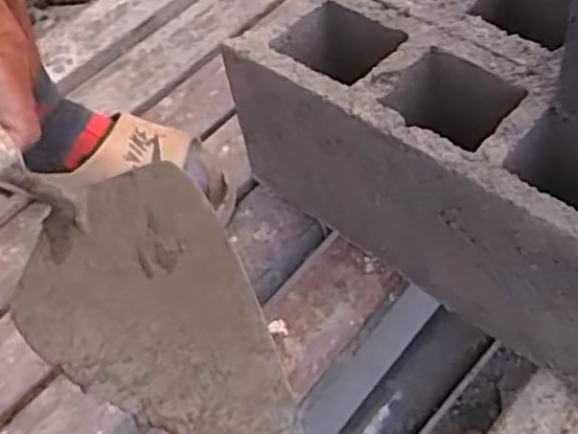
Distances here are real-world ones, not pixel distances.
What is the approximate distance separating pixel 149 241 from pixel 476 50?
0.33 metres

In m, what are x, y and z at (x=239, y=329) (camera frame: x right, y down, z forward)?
(-0.022, 0.052, 0.348)

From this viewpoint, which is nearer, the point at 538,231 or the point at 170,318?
the point at 170,318

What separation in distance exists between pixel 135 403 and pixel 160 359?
0.02 meters

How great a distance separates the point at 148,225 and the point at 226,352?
0.257 ft

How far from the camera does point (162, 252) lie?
37.2 centimetres

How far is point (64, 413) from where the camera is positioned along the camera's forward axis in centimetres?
63.7

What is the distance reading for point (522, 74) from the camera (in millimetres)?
544

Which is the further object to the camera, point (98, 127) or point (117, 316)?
point (98, 127)

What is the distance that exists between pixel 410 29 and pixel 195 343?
353 millimetres

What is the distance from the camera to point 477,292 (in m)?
0.58

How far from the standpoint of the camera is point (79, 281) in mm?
379

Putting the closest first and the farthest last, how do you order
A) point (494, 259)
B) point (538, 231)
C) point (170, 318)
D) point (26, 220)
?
1. point (170, 318)
2. point (538, 231)
3. point (494, 259)
4. point (26, 220)

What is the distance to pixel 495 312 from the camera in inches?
22.89

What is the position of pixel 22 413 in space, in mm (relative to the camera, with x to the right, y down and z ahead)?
(-217, 161, 639)

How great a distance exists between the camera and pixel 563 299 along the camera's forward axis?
50.6 cm

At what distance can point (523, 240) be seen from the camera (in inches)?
19.44

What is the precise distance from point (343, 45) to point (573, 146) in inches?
9.77

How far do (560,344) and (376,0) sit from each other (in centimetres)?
32.6

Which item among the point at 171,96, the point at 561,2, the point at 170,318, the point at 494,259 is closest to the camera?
the point at 170,318

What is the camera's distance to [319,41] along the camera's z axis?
66.5cm

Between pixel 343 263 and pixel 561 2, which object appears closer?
pixel 561 2

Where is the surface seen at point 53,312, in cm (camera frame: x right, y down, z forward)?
(-11.4, 4.6, 37.4)
